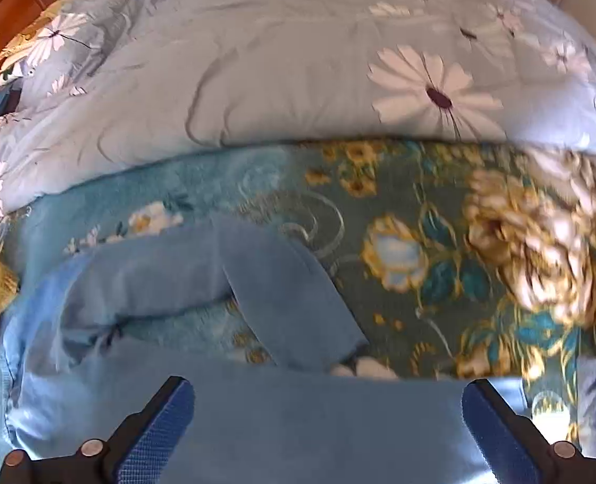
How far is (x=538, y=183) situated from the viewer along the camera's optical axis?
34.7 centimetres

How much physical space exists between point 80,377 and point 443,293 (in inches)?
17.21

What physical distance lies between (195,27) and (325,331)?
72.0 cm

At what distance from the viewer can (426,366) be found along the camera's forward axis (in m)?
0.268

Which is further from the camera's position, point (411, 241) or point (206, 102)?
point (206, 102)

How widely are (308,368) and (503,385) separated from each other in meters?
0.195

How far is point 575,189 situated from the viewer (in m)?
0.333

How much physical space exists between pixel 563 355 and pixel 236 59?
620mm

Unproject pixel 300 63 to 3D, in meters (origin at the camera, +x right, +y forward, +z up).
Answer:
(-0.001, 0.441, 0.274)

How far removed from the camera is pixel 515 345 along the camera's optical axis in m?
0.259

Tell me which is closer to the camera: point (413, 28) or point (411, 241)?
point (411, 241)

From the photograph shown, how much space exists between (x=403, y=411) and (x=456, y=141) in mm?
354

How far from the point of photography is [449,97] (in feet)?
1.225

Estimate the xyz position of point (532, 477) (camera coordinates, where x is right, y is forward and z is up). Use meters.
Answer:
(0.057, 0.047, -0.056)

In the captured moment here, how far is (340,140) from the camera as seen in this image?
1.392 feet

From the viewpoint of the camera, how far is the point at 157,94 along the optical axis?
47.1 centimetres

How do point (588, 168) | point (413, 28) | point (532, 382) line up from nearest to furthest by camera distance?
point (532, 382)
point (588, 168)
point (413, 28)

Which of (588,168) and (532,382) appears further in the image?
(588,168)

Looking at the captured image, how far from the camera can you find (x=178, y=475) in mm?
246

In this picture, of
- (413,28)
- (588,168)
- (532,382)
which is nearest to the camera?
(532,382)

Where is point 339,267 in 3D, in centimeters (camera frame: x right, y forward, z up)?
(4.3, 33.4, -2.6)

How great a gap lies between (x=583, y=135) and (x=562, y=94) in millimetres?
71

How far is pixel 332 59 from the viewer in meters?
0.434
